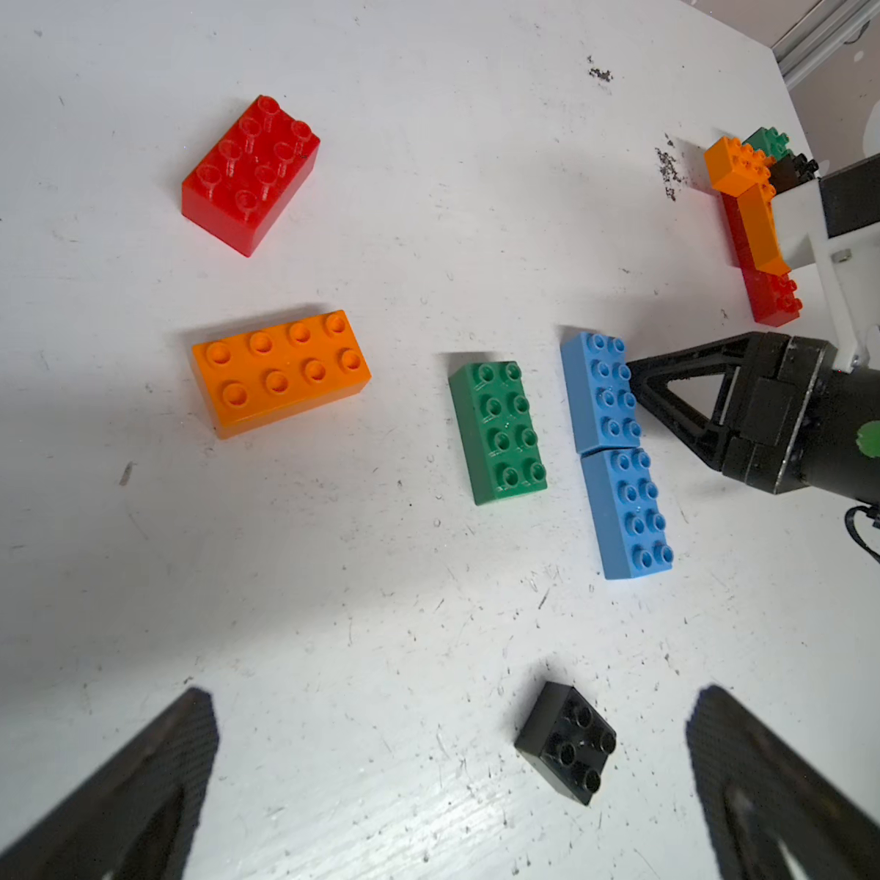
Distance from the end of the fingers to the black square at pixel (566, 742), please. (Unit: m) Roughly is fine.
0.14

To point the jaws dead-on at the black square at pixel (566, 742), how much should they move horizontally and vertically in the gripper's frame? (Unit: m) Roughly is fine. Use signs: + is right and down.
0.05, 0.11

